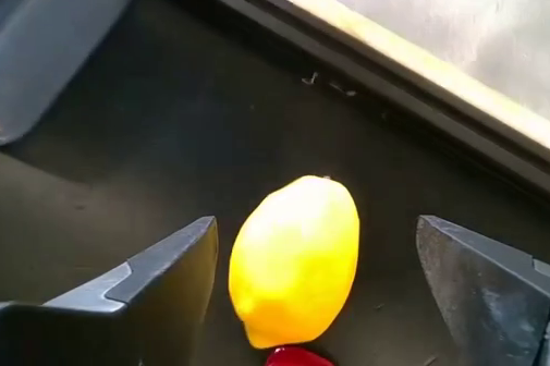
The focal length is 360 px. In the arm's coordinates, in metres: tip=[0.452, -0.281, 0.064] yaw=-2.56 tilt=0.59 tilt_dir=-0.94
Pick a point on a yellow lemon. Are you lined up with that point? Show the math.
Yellow lemon: pixel (295, 259)
Where the gripper would land: (322, 234)
Offset right in the picture ≈ -0.010 m
Offset up in the picture ≈ -0.009 m
Picture right, in the arm's axes = (cos(yaw), sin(yaw)) = (cos(-2.56), sin(-2.56)) = (-0.836, -0.549)
Picture up, in the arm's axes = (-sin(yaw), cos(yaw)) = (0.549, -0.836)
Move = offset right × picture right + offset up × picture up = -0.010 × (-0.836, -0.549) + (-0.009) × (0.549, -0.836) = (0.003, 0.013) m
New position = tip + move = (0.452, -0.281) + (0.003, 0.013) = (0.455, -0.268) m
Distance to move = √(0.003² + 0.013²) = 0.013 m
Lined up (within 0.02 m)? 0.013 < 0.02, so yes
